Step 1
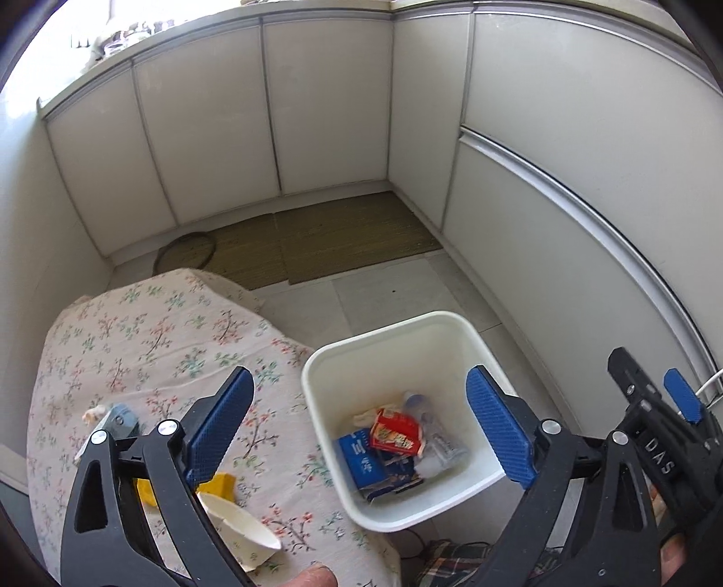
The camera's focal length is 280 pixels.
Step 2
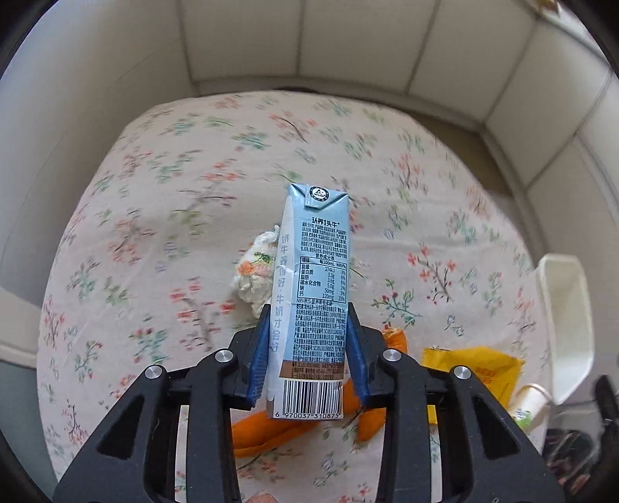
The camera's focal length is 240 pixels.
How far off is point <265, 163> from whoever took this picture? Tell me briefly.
The depth is 22 centimeters.

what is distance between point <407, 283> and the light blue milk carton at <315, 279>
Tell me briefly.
About 12 centimeters, straight-line.

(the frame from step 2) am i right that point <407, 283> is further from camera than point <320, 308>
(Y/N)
Y

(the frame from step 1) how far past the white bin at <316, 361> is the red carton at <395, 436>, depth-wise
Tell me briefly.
That's about 7 centimeters.

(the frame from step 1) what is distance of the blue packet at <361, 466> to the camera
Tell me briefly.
It's 41 centimeters away.

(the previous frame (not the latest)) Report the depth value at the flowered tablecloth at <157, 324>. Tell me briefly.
I'd estimate 34 centimeters.

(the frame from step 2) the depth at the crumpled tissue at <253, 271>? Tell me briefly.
Roughly 16 centimeters from the viewpoint.

